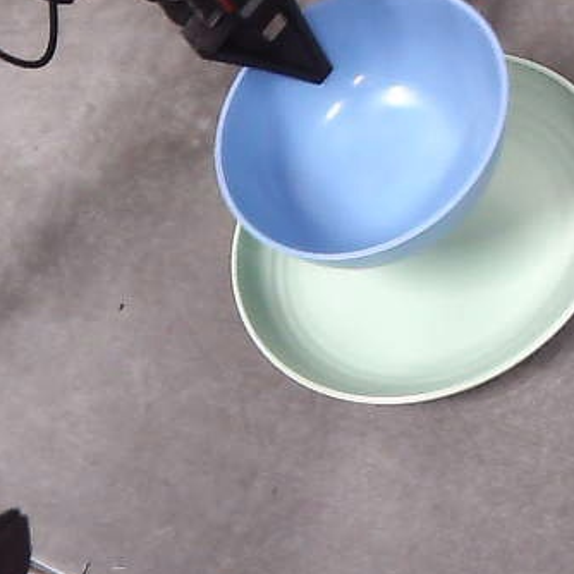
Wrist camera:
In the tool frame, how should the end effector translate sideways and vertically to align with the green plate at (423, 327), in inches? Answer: right by 2.1in / down by 2.2in
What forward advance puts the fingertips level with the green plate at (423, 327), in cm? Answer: approx. 25.3cm
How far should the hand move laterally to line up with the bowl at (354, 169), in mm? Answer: right by 22mm
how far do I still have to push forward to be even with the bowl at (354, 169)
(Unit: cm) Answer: approx. 30.4cm
